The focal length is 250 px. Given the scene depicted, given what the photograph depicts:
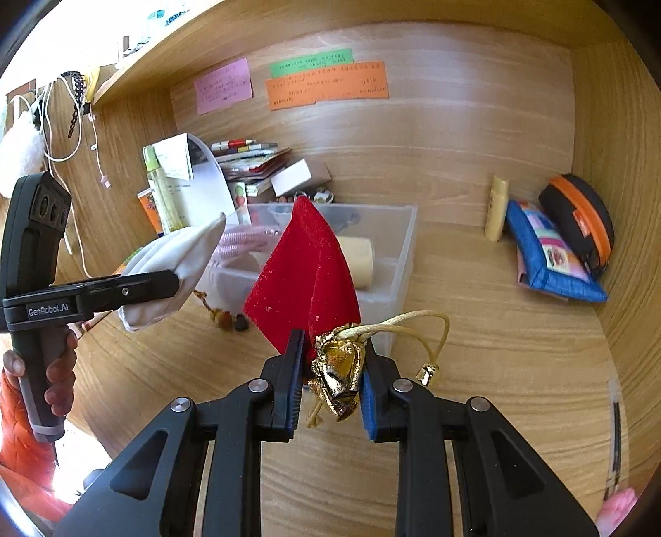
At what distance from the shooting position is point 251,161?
0.356 meters

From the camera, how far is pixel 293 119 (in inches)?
15.03

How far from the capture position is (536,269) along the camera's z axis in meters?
0.202

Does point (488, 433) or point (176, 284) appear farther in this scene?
point (176, 284)

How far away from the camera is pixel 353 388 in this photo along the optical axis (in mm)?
86

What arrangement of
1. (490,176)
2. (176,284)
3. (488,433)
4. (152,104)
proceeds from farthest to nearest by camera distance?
(152,104), (490,176), (176,284), (488,433)

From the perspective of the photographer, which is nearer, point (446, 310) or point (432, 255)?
point (446, 310)

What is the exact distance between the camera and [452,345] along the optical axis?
0.698ft

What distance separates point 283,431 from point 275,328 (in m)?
0.074

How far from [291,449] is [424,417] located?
5.61 inches

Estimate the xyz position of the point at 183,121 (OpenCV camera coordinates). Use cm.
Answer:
(-32.5, -34.8, 43.8)

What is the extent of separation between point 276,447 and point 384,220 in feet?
0.871

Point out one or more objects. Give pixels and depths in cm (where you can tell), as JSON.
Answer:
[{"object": "cream tube", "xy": [496, 206], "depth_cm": 30.3}, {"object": "blue pouch", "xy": [550, 256]}, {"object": "red velvet pouch", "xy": [306, 269], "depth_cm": 12.5}, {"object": "white pouch", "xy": [174, 264], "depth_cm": 15.7}, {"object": "box", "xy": [397, 247]}]

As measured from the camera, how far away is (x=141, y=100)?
33.8 centimetres

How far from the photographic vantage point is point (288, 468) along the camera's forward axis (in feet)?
0.474

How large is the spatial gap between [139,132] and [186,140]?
0.773ft

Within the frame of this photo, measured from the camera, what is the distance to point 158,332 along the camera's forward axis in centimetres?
27.4

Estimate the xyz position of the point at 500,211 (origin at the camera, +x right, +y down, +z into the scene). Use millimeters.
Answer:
(253, -92, 299)
